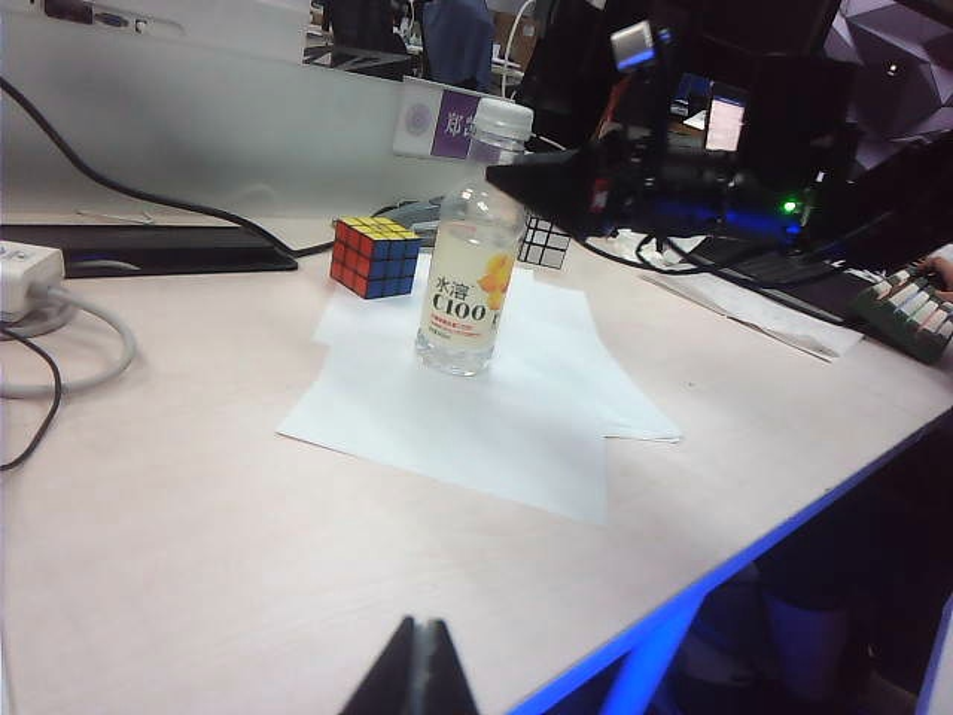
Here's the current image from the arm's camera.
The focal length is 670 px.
For someone looking through this camera's viewfinder, is the power strip on their right or left? Left.
To approach the power strip from the side facing the bottle at (481, 227), do I come in from the left or right, in the camera view? Right.
